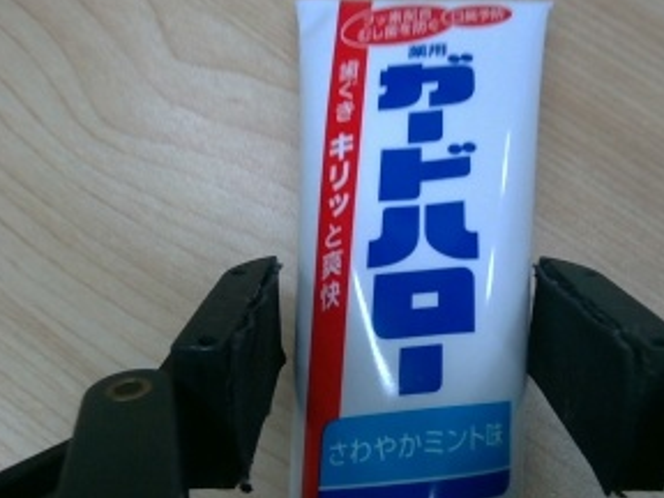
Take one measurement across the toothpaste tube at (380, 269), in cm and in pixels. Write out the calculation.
Real span ≈ 4.1 cm
Endpoints: (300, 268), (529, 272)
Apparent span = √((529 − 300)² + (272 − 268)²) = 229 px
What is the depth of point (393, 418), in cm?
8.0
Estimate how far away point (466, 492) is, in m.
0.077
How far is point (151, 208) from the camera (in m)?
0.123
